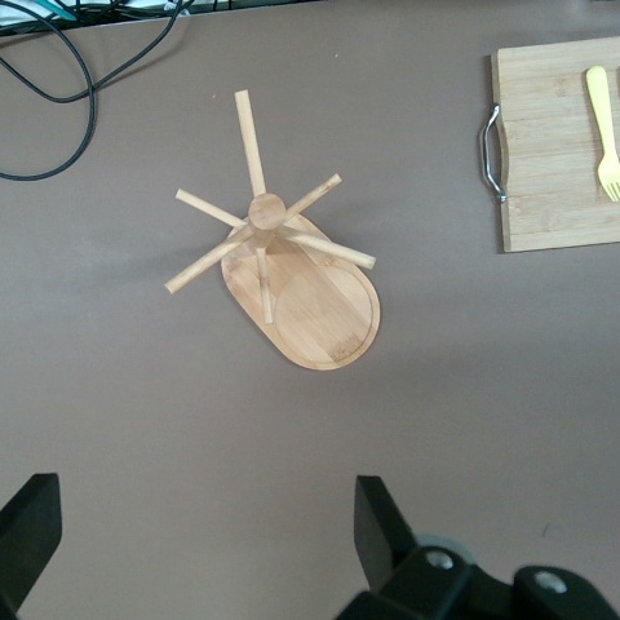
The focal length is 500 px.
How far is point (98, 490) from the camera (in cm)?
63.7
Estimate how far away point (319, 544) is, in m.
0.640
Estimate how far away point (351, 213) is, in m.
0.614
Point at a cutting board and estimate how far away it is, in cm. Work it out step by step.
Location: (558, 207)
Edges: (569, 43), (582, 244)
Apparent size = √((582 − 569)² + (244 − 43)²) = 201 px
Physical size ≈ 23.6 cm
Depth = focal length × physical size / apparent size = 500 × 23.6 / 201 = 58.7 cm
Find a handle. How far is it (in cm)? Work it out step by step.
Location: (594, 76)
Edges: (594, 67), (611, 151)
Apparent size = √((611 − 594)² + (151 − 67)²) = 86 px
Physical size ≈ 9.9 cm
Depth = focal length × physical size / apparent size = 500 × 9.9 / 86 = 57.6 cm
